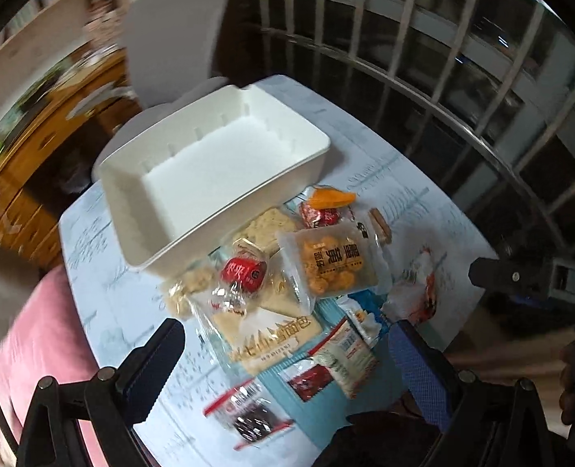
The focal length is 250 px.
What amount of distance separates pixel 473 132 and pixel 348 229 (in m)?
0.389

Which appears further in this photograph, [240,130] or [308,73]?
[308,73]

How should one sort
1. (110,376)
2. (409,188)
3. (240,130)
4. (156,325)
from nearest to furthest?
(110,376) → (156,325) → (409,188) → (240,130)

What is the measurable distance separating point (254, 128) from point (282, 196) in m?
0.210

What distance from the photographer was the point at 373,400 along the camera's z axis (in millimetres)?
277

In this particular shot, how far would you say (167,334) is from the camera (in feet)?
0.291

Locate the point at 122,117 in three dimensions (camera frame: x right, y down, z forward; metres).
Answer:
(-0.745, -0.547, 0.875)

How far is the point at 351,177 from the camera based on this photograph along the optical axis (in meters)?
0.432

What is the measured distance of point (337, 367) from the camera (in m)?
0.272

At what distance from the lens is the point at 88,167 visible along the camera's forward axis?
114.6cm

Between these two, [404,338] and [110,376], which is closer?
[110,376]

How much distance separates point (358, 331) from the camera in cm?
30.9

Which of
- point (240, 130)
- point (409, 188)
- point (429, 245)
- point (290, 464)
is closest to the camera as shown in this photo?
point (290, 464)

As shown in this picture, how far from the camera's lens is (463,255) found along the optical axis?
0.368m

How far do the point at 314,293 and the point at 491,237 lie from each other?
22.02 inches

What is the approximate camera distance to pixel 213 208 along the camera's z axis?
0.407m

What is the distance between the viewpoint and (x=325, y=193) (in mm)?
333

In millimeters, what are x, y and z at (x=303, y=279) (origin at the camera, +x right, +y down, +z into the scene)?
(20, 57, 308)

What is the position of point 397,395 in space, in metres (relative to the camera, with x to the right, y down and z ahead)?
(0.158, 0.227, 0.276)

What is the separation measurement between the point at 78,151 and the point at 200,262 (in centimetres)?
150.2

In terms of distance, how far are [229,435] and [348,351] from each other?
0.205 m

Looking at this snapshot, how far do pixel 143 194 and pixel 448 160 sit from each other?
0.685 metres
